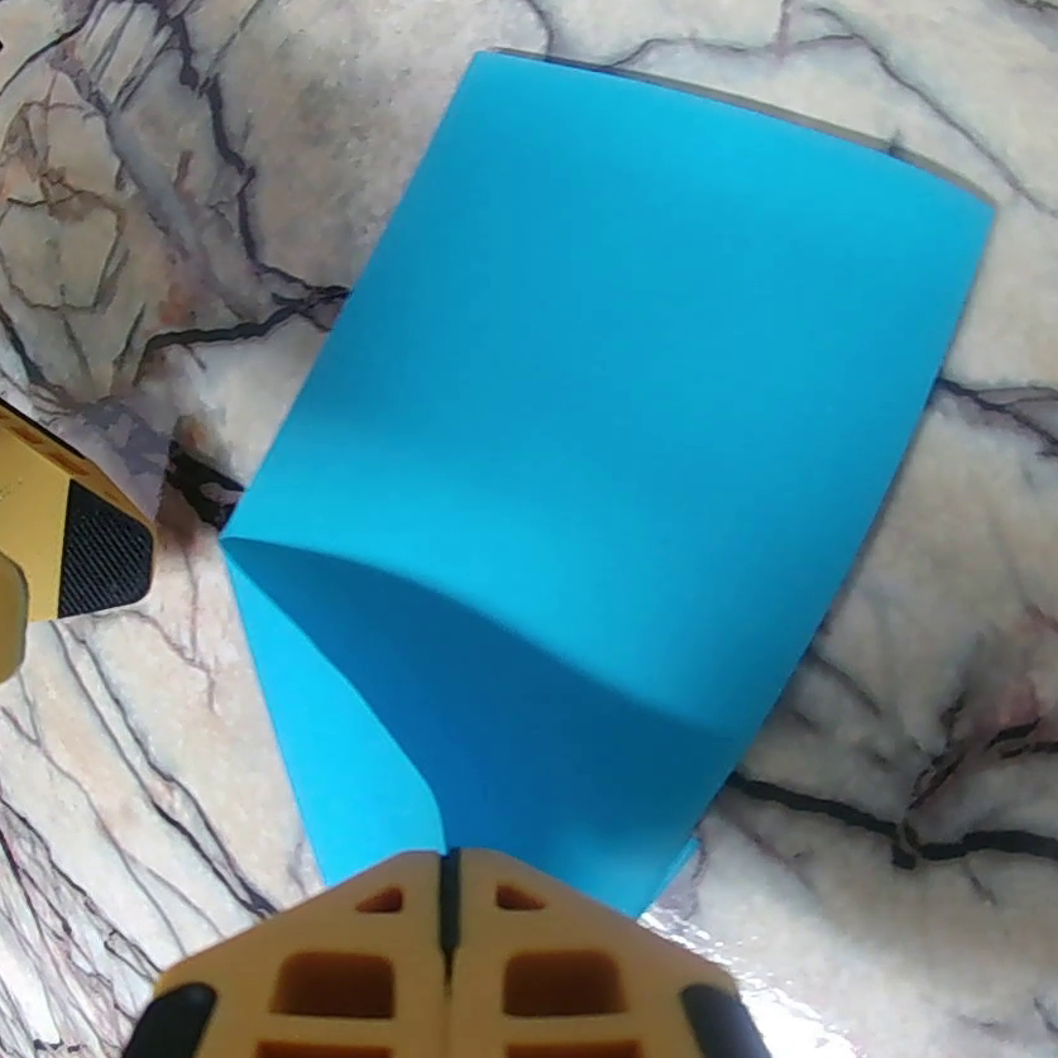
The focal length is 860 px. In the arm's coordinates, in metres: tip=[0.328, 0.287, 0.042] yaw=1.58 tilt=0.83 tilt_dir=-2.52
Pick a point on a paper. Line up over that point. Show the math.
Paper: pixel (607, 412)
Going straight down, the gripper lands at: (591, 816)
Error right in the image ≈ 0.003 m
Error up in the image ≈ 0.062 m
Image right, in the arm's axes = (cos(yaw), sin(yaw)) = (cos(1.58), sin(1.58)) = (-0.009, 1.000)
Image up, in the arm's axes = (-sin(yaw), cos(yaw)) = (-1.000, -0.009)
Move = error right × image right + error up × image up = 0.003 × (-0.009, 1.000) + 0.062 × (-1.000, -0.009) = (-0.062, 0.002) m
New position = tip + move = (0.328, 0.287) + (-0.062, 0.002) = (0.266, 0.289) m
Distance to move = √((-0.062)² + 0.002²) = 0.062 m
Lined up before moving (within 0.02 m)? 0.062 ≥ 0.02, so no
